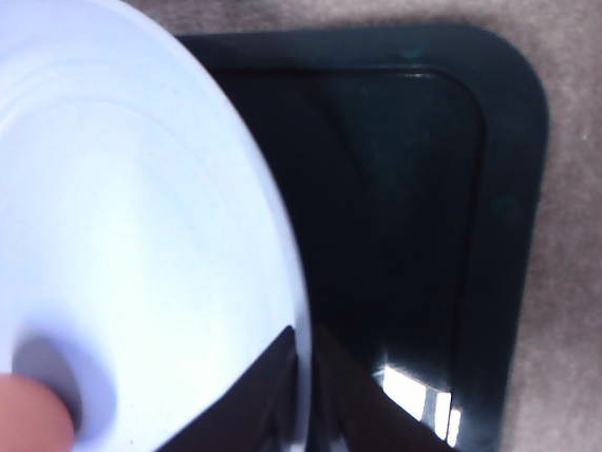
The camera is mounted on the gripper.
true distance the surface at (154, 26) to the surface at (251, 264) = 0.066 metres
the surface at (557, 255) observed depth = 0.110 metres
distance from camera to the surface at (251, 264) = 0.134 metres
